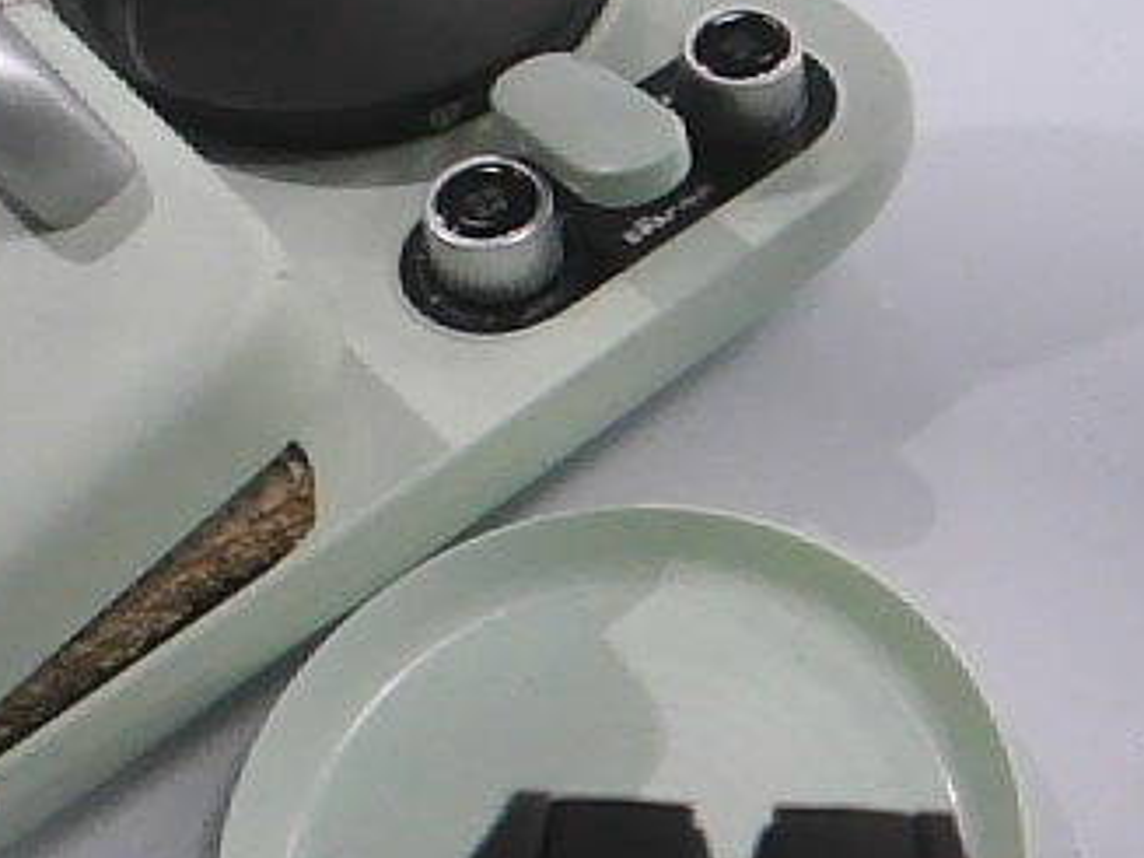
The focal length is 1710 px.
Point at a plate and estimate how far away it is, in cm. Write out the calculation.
Location: (669, 653)
Opposite edges: (230, 821), (978, 690)
Apparent size = √((978 - 230)² + (821 - 690)²) = 759 px
True size ≈ 17.7 cm
Depth = focal length × true size / apparent size = 1710 × 17.7 / 759 = 39.9 cm
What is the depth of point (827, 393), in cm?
48.6
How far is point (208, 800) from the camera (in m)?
0.421
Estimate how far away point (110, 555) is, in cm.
34.5
